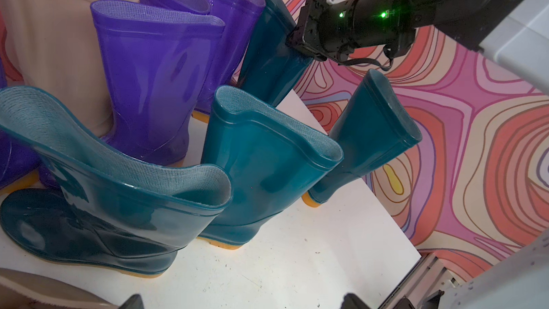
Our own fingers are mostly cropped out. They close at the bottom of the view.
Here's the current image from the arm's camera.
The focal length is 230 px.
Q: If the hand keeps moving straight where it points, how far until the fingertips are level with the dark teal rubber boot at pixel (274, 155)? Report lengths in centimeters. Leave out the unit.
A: 19.2
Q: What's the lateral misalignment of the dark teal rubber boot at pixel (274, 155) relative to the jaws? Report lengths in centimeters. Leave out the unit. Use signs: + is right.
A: 3.8
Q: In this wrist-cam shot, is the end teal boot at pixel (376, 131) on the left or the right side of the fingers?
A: right
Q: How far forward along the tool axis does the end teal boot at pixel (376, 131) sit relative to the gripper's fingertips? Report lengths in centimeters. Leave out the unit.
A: 32.2
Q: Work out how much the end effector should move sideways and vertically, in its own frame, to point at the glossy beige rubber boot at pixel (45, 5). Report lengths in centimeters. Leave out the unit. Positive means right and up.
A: (-23.4, 13.8)
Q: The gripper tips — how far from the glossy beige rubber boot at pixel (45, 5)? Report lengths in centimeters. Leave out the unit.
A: 37.9
